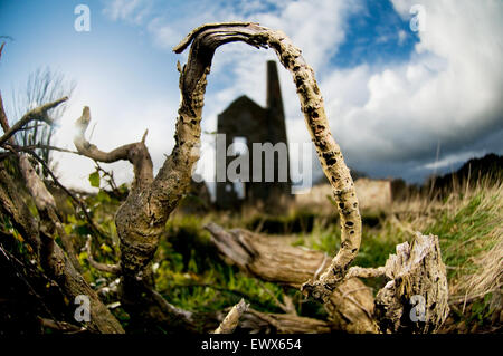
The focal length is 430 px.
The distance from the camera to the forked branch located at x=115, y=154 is 1.16 meters.
